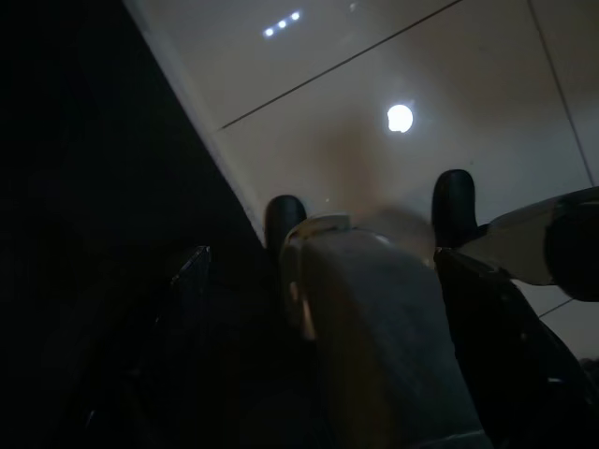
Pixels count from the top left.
Tell me how far into the scene pixel 185,324 sits, measured from the camera. [centimetres]
Roughly 9.2cm from the viewpoint.
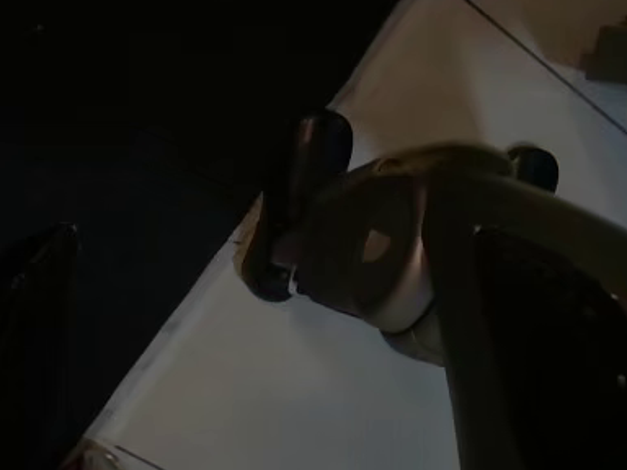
Tell me how far into the scene pixel 149,239 sits, measured from the camera. [centimetres]
Roughly 63.8cm from the viewpoint.
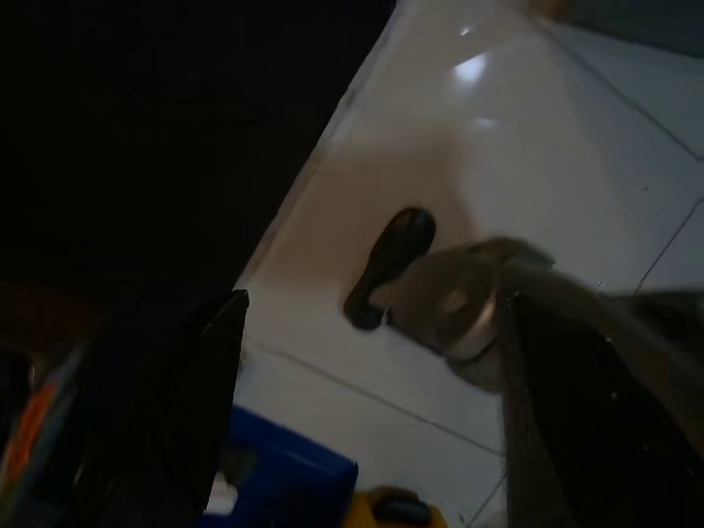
Tell me how far into the scene pixel 444,111 sits, measured from the camera. [centimetres]
Roughly 60.7cm from the viewpoint.
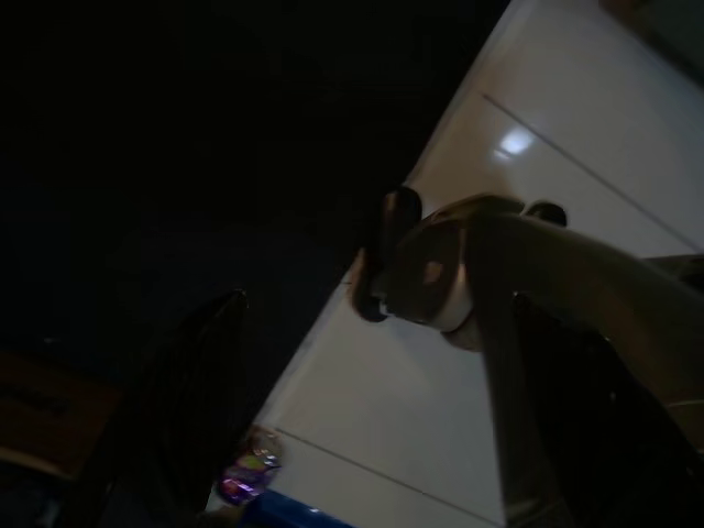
Tell me how far into the scene pixel 539,44 sits, measured from the camera. [centimetres]
Roughly 57.8cm from the viewpoint.
